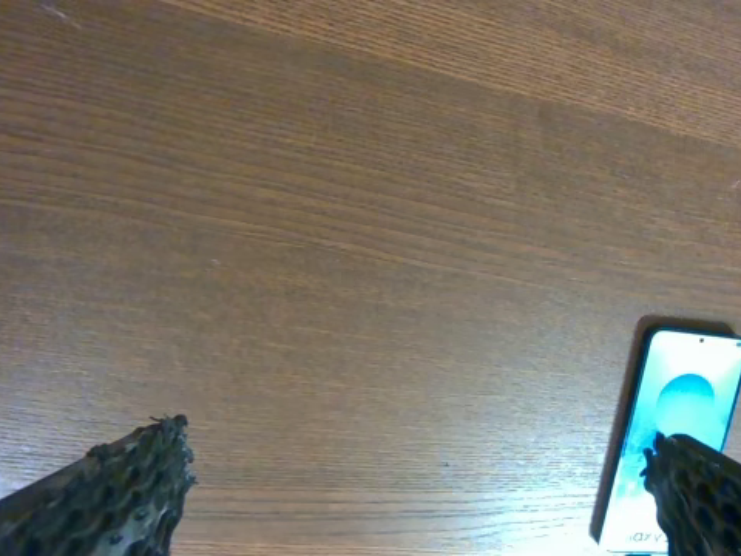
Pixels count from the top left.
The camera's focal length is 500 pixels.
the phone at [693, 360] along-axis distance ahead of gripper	19.4 cm
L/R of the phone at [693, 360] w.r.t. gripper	Right
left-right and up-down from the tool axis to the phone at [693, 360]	Right by 17.1 cm, down by 11.6 cm
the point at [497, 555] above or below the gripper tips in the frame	Below
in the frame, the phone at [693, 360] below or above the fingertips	Above
